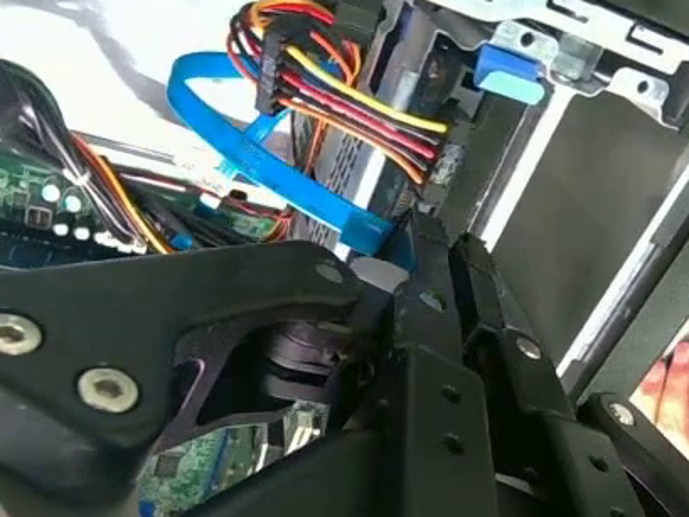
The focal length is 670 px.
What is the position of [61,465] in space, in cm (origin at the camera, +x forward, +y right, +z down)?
(6.8, -2.9, 2.1)

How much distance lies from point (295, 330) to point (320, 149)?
0.519ft

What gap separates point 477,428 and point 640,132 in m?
0.171

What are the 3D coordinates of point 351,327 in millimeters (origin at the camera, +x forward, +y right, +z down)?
(118, 1, 12)

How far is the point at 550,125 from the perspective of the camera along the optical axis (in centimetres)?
17.9

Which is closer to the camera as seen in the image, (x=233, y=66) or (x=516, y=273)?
(x=233, y=66)

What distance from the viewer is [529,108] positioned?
0.179 metres

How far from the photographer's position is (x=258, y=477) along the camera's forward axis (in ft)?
0.251

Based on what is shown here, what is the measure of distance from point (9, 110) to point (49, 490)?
16.6cm

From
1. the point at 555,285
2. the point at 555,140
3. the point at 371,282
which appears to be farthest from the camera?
the point at 555,140

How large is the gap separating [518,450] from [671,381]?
400 millimetres

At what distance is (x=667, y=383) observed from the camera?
0.450m

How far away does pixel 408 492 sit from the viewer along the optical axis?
71mm

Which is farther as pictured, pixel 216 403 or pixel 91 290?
pixel 216 403

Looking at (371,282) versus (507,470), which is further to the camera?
(371,282)

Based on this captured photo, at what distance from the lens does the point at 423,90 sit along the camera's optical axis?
0.587ft

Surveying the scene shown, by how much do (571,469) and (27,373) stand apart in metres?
0.069

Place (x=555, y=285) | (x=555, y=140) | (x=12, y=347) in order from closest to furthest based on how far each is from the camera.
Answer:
(x=12, y=347) → (x=555, y=285) → (x=555, y=140)

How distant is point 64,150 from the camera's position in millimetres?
247

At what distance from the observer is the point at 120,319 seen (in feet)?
0.275

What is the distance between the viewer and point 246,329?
10.1cm

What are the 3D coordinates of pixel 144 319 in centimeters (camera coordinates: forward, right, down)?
(8.6, -2.5, 0.8)
